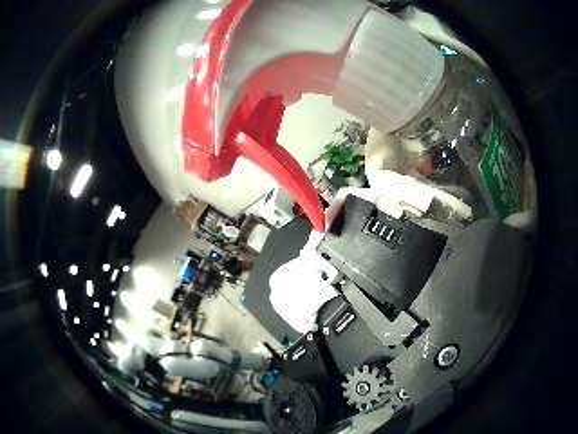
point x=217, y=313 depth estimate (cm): 252.2
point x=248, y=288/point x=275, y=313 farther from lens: point x=248, y=288
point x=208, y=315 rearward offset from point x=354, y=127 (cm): 231.0
